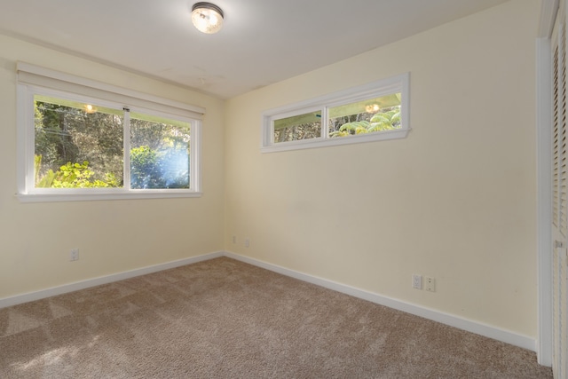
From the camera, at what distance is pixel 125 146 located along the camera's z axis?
10.3 feet

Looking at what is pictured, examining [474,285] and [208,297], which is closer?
[474,285]

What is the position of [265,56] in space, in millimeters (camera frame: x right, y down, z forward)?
(-184, -1347, 2686)

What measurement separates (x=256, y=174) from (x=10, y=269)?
2622 millimetres

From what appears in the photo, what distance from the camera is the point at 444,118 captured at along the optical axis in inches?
84.6

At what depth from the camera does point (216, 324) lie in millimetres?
2117

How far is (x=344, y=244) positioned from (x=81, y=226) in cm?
277

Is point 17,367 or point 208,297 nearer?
point 17,367

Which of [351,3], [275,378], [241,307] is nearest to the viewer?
[275,378]

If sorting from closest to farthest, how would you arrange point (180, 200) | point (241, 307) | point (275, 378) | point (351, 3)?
point (275, 378), point (351, 3), point (241, 307), point (180, 200)

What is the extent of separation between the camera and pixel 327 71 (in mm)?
2893

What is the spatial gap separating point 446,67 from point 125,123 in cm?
335

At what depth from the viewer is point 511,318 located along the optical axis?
74.2 inches

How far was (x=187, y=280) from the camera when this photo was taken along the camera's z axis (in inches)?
121

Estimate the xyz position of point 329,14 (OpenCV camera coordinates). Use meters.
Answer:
(0.35, -1.33, 2.02)

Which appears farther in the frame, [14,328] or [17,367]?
[14,328]

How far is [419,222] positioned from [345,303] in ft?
3.30

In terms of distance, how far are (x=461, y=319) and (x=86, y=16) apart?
3748mm

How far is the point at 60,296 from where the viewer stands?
2602mm

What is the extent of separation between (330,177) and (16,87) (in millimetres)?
3069

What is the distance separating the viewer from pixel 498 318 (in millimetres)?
1934

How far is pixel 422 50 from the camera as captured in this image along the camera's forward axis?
2262 mm

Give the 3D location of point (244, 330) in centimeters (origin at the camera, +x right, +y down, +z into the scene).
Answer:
(-30, 108, 203)
